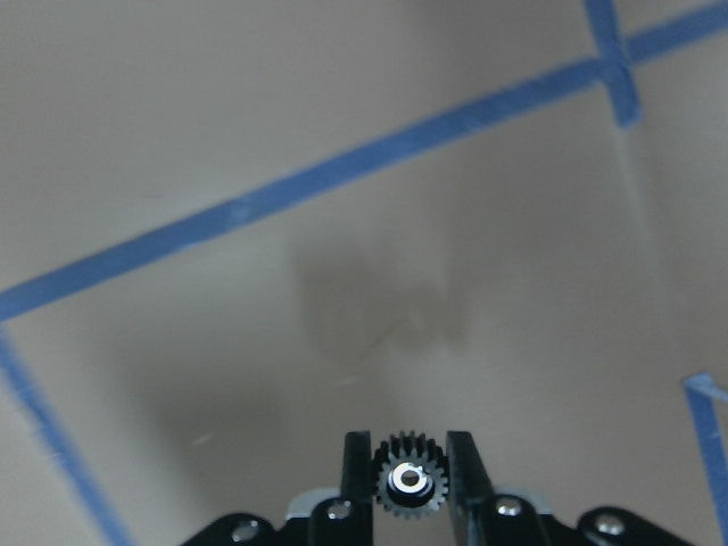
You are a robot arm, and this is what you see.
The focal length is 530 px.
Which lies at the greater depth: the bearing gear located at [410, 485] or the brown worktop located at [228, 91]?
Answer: It would be the brown worktop.
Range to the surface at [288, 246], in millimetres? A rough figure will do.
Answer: Around 189 millimetres.
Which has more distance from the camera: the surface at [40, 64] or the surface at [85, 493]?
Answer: The surface at [85, 493].
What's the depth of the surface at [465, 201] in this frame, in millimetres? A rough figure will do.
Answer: Maybe 189 millimetres.
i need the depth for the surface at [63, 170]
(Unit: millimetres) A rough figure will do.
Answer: It's about 178 millimetres away.
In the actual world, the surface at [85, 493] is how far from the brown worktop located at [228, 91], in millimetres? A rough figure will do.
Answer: I'd say 164 millimetres.
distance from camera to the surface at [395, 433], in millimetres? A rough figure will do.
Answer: Depth: 209 millimetres.
